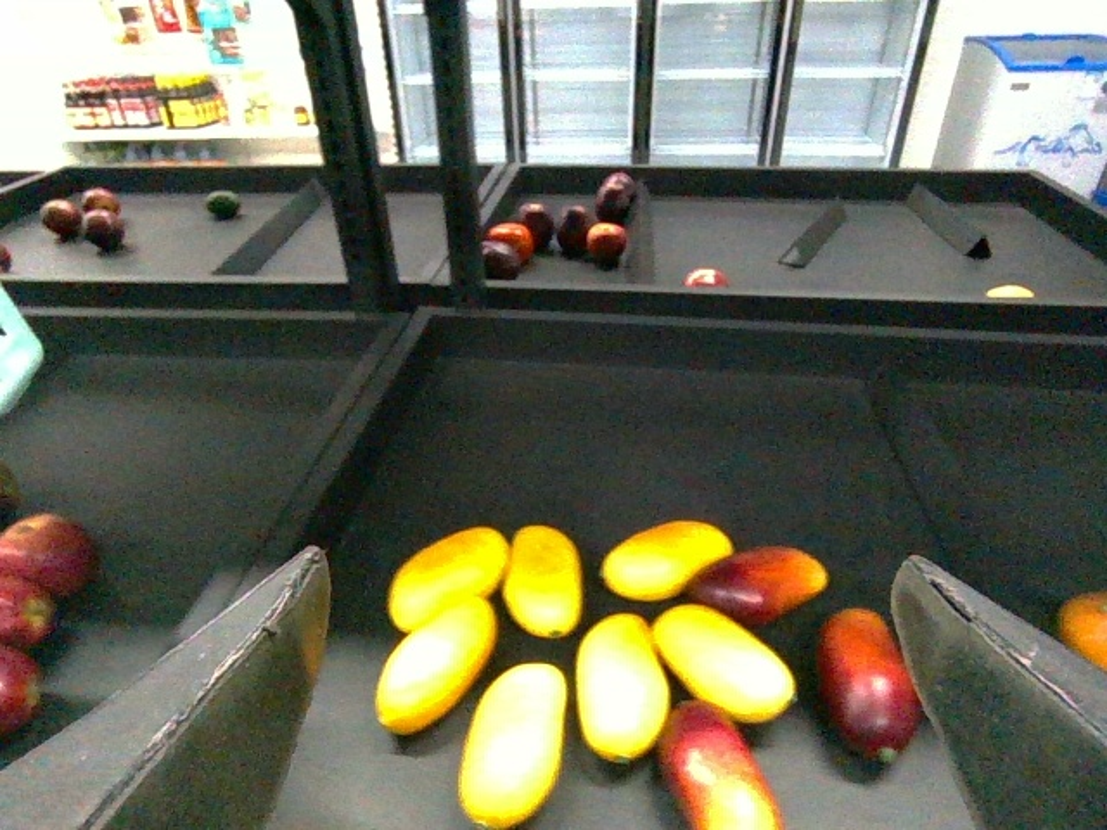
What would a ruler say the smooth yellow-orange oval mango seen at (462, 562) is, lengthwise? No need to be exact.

114 mm

